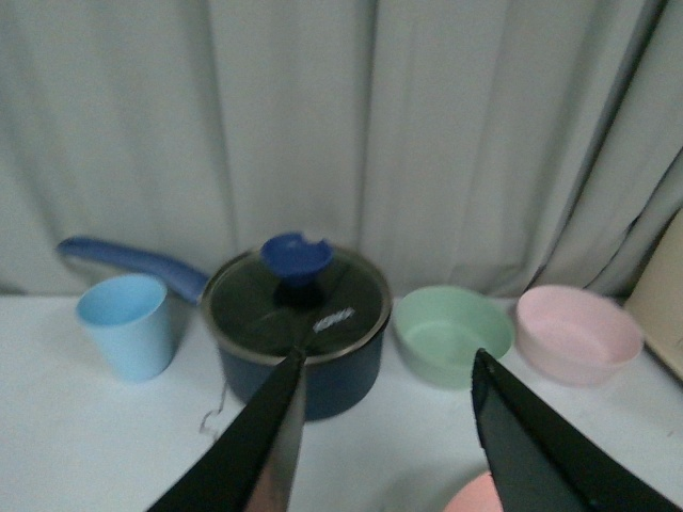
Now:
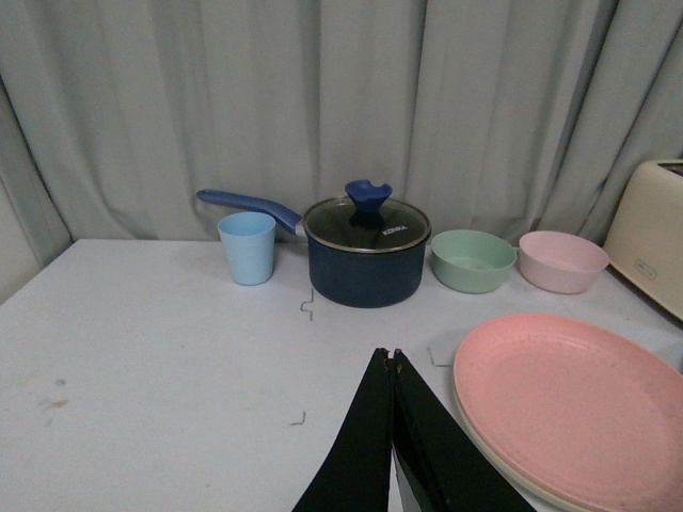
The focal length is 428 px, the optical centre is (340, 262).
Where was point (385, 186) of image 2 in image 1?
[323, 244]
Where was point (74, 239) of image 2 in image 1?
out of view
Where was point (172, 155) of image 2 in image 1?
[10, 192]
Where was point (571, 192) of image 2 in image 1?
[589, 236]
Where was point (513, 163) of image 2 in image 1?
[512, 199]
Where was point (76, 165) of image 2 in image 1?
out of view
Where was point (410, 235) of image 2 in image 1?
[358, 327]
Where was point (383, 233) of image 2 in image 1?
[315, 327]
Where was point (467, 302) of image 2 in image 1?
[444, 406]
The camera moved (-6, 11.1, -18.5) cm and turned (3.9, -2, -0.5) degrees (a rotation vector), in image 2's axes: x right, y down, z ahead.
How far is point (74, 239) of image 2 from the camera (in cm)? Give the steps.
Same point in image 1: out of view, so can't triangulate
Estimated depth ≈ 70.3 cm
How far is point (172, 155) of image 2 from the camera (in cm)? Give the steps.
Same point in image 1: (10, 192)
Lens distortion: small
Without the rotation = (10, 192) rotated by (-3.9, 2, 0.5) degrees = (36, 220)
Parallax in x = 36 − 172 = -136 px
Pixels from centre = 36 − 340 = -304 px
Depth = (focal length × move right − pixels from centre × move ahead) / parallax = (428 × (-6) − (-304) × (-18.5)) / (-136) = (-2568 − 5624) / (-136) = -8192 / (-136) = 60.2 cm
